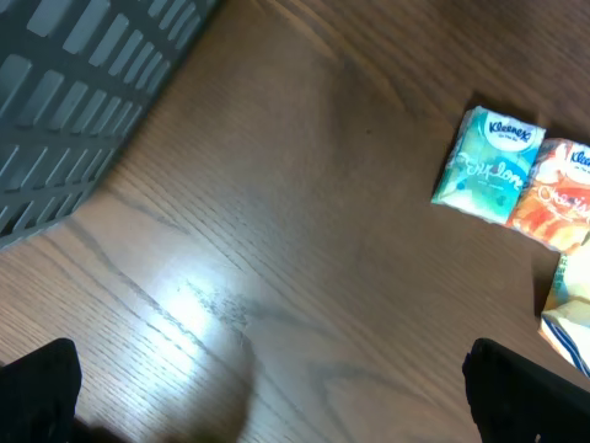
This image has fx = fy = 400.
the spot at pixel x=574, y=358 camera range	297 mm
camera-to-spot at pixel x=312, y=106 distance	315 mm
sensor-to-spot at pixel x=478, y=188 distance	295 mm
